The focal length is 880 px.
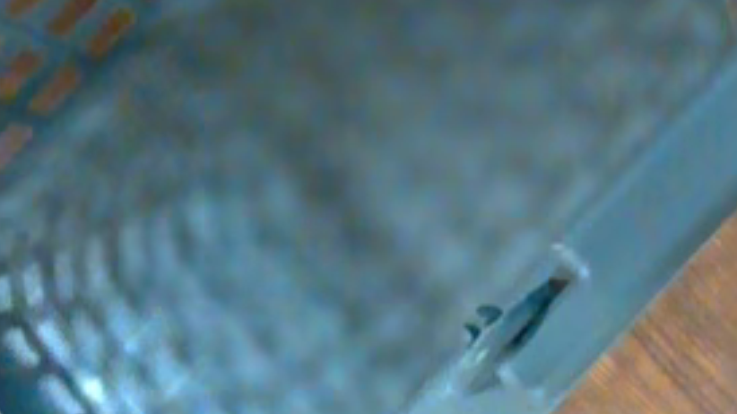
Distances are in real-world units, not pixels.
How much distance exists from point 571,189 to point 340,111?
0.114 metres

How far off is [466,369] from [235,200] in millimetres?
300

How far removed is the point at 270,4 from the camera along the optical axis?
0.430 m

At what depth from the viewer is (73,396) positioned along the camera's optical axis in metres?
0.446

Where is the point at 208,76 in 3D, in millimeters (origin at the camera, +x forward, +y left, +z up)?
(437, 73, 62)

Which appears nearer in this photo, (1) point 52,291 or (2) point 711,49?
(2) point 711,49

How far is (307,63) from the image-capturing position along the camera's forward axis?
42.2 cm

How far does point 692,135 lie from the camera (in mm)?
131

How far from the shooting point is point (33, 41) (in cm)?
40.2

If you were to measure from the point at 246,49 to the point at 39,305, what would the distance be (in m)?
0.157

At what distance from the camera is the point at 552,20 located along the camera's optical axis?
385mm

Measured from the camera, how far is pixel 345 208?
40.8cm

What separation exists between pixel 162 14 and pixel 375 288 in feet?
0.552

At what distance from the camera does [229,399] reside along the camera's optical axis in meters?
0.419

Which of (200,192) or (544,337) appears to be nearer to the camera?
(544,337)

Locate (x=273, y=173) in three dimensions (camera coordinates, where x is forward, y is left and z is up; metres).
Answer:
(0.422, 0.041, 0.016)

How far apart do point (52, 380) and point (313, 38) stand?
0.663 ft

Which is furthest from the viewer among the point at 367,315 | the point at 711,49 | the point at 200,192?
the point at 200,192

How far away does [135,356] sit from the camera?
437mm

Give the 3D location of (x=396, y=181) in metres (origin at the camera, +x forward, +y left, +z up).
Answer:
(0.402, -0.014, 0.012)

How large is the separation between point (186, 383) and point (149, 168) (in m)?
0.102

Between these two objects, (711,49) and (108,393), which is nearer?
(711,49)

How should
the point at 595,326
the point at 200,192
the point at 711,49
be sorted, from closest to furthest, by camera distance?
1. the point at 595,326
2. the point at 711,49
3. the point at 200,192
